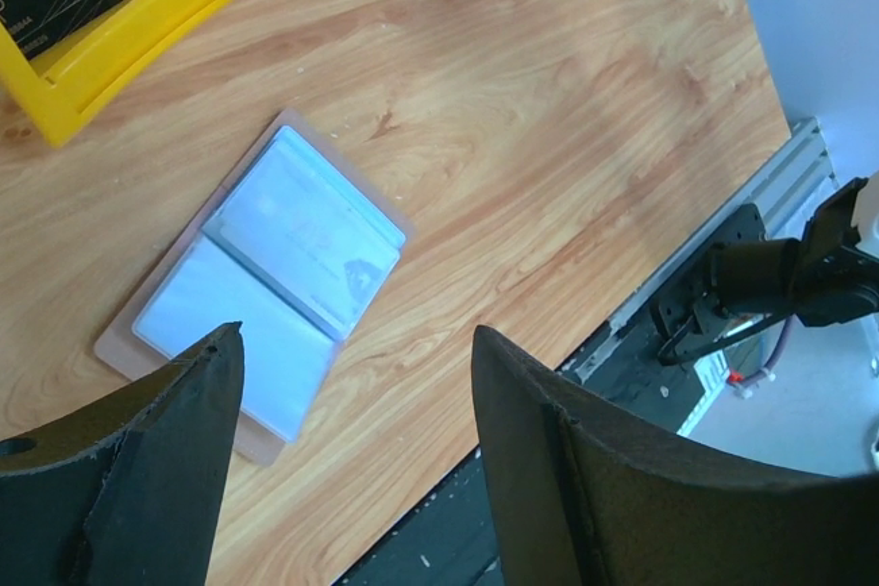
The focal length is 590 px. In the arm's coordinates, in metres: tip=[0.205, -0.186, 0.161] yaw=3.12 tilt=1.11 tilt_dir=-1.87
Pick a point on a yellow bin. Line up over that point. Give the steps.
Yellow bin: pixel (62, 85)
Going straight down, the gripper lands at: (197, 343)
Gap right in the image ~ -0.070 m
Gap up in the image ~ 0.095 m
Image right, in the arm's axes = (cos(yaw), sin(yaw)) = (cos(3.12), sin(3.12)) = (-1.000, 0.022)
Image up, in the arm's axes = (-sin(yaw), cos(yaw)) = (-0.022, -1.000)
Move = gap right * image right + gap up * image up = -0.070 * (-1.000, 0.022) + 0.095 * (-0.022, -1.000) = (0.068, -0.097) m
Target = tip + move = (0.205, -0.186) + (0.068, -0.097) = (0.273, -0.283) m
Distance to move = sqrt(0.068**2 + (-0.097)**2) = 0.118 m
Lined up to begin with (within 0.02 m)? 0.118 >= 0.02, so no
